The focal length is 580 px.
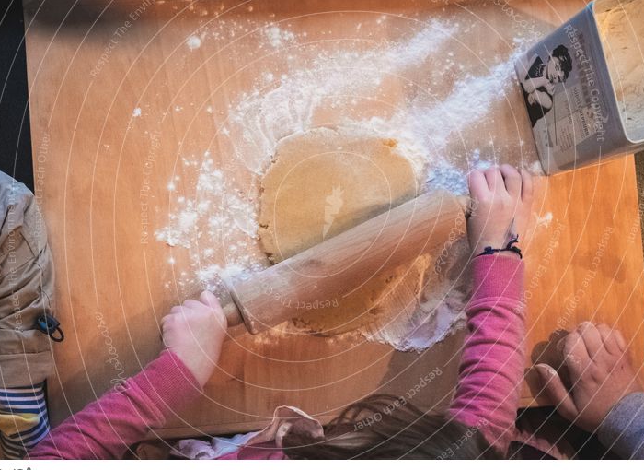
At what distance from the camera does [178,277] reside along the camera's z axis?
2.34 feet

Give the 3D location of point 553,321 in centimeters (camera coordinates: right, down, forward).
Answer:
(29, 11, 73)

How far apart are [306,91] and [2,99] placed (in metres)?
0.40

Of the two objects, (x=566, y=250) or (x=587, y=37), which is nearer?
(x=587, y=37)

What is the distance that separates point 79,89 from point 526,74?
0.55m

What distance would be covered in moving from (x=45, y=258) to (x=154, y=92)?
0.24 m

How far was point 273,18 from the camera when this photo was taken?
2.37ft

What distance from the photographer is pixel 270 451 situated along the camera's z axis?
2.29 feet

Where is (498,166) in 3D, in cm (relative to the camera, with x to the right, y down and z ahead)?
(22, -9, 73)

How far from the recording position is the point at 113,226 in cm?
71

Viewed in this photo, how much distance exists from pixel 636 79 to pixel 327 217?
1.30 ft

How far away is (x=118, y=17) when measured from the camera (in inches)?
28.1

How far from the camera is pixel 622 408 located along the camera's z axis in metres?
0.71

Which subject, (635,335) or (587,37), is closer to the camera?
(587,37)

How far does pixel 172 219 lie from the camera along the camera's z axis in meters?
0.71

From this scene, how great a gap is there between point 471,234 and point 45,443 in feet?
1.82

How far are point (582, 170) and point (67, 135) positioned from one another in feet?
2.09

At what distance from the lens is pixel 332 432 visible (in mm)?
712

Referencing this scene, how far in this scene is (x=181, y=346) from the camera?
686 millimetres

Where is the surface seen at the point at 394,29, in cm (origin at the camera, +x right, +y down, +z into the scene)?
(9, -26, 73)
